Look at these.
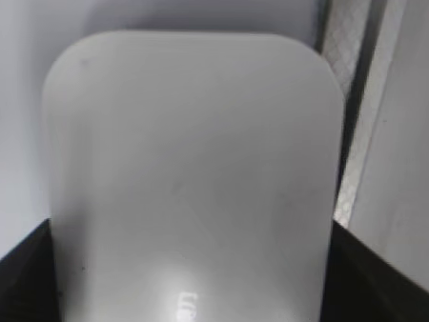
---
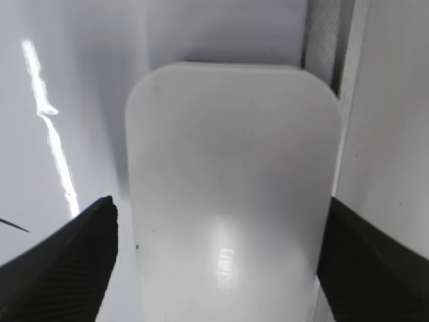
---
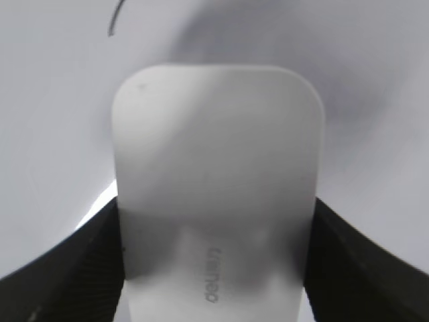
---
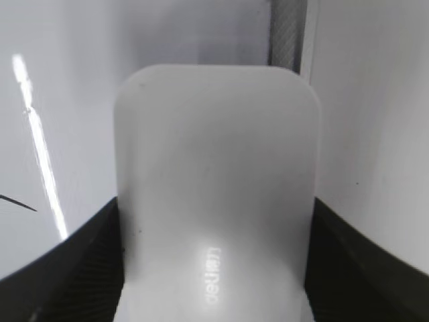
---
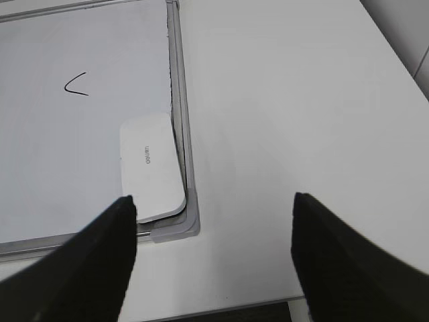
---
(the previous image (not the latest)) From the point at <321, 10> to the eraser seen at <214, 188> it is 9.2 cm.
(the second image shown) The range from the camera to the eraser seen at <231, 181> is 9.8 cm.
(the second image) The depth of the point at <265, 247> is 10.6 cm.
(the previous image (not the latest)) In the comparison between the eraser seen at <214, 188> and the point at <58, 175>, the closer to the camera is the eraser seen at <214, 188>.
